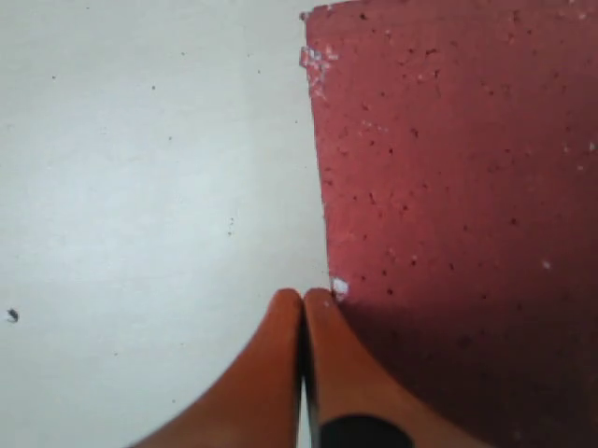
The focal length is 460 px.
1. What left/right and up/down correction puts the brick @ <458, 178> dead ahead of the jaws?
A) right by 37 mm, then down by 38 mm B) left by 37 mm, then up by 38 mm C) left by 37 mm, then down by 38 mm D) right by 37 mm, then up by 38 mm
D) right by 37 mm, then up by 38 mm
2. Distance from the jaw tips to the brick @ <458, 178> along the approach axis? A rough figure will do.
6 mm
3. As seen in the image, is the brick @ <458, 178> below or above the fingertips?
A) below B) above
B) above
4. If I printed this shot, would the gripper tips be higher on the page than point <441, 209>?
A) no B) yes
A) no
